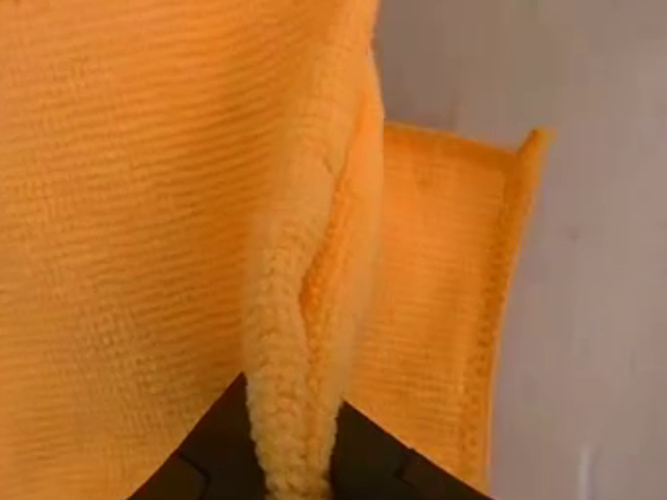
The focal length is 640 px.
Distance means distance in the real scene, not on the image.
**Compute the norm of the vector from the spot at pixel x=140, y=65 to the spot at pixel x=282, y=355. Spell it out.**
six centimetres

**Compute the norm of the vector from the spot at pixel x=378, y=312 to the spot at pixel x=563, y=217. Spell it out.**
five centimetres

**Compute the norm of the vector from the spot at pixel x=461, y=315 to the spot at pixel x=496, y=380. Spell it out.**
two centimetres

**I want to know how far the spot at pixel x=378, y=312 is from the camera. Spell it out.**
thirteen centimetres

**distance camera the spot at pixel x=140, y=65
Spell it out.**
ten centimetres

**Is the camera closer to the spot at pixel x=282, y=355 than to the spot at pixel x=494, y=422?**
yes

**Estimate how far from the lens the spot at pixel x=496, y=380 is. Spell it out.**
fourteen centimetres

